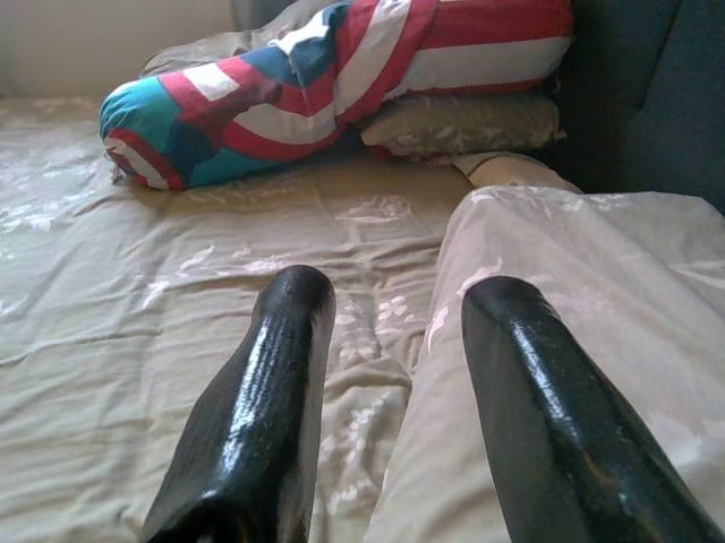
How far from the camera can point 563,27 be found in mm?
797

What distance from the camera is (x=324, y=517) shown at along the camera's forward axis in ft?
1.287

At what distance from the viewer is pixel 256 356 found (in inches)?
2.67

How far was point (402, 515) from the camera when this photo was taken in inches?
12.27

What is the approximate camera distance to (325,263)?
68.9 centimetres

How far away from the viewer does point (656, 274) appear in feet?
1.592

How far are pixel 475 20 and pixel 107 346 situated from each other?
0.745 metres

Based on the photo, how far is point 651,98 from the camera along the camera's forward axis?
717 millimetres

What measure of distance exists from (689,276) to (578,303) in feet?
0.438

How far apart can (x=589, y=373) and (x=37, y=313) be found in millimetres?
682

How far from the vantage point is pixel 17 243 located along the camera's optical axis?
68.7 centimetres

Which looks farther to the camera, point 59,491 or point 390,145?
point 390,145

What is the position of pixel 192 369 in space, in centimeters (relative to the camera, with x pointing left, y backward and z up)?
(20.3, -52.2, -11.2)

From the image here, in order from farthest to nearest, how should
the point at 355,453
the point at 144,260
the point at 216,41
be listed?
the point at 216,41
the point at 144,260
the point at 355,453

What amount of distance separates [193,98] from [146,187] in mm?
188

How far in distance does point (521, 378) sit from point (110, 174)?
3.185 feet

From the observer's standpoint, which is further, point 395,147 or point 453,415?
point 395,147

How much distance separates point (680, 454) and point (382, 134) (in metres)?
0.671

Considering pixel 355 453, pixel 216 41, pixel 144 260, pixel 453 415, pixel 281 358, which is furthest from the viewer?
pixel 216 41

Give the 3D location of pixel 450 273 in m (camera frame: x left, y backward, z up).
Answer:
(-0.102, -0.567, -0.001)

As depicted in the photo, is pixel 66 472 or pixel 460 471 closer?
pixel 460 471

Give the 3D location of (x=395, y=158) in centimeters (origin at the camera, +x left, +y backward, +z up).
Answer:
(-5.7, -93.4, 23.4)

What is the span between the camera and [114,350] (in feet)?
1.761
